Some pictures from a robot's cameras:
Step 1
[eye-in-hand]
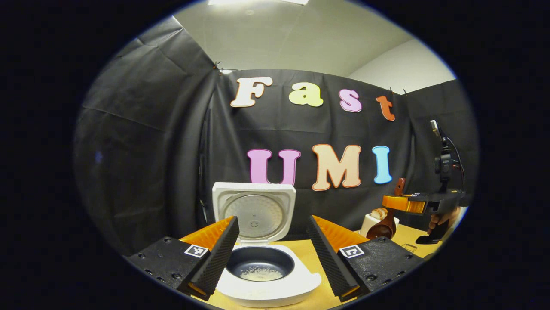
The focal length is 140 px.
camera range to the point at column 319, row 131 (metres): 0.763
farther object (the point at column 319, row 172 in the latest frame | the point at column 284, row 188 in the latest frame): point at column 319, row 172 in the latest frame
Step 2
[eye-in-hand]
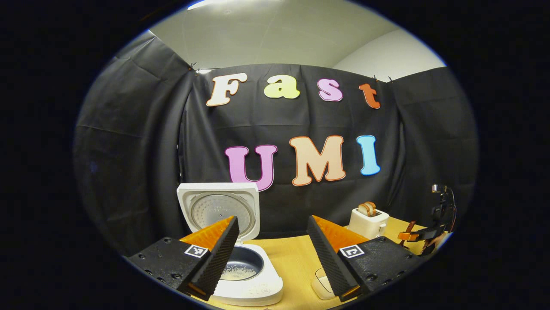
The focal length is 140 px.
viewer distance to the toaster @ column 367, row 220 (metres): 0.417
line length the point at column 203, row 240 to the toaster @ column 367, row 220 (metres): 0.603
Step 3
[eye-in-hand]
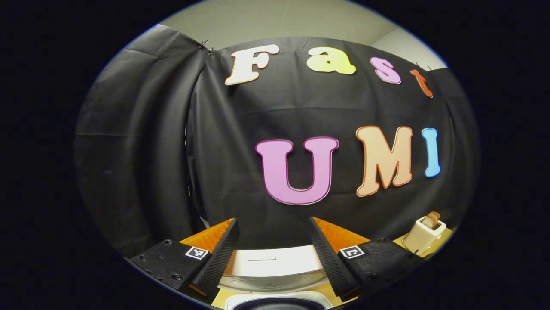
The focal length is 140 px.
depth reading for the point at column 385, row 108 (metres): 0.398
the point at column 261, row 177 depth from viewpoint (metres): 0.502
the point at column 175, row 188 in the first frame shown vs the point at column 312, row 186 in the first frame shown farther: point at column 312, row 186 in the first frame shown
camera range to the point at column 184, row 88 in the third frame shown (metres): 0.437
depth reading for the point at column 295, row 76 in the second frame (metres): 0.779
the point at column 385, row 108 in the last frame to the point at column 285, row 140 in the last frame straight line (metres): 0.459
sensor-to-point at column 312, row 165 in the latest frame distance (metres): 0.483
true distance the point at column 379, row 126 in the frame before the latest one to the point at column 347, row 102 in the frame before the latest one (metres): 0.313
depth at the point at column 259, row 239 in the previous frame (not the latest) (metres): 0.679
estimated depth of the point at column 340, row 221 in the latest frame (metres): 0.440
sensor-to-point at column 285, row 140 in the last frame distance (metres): 0.498
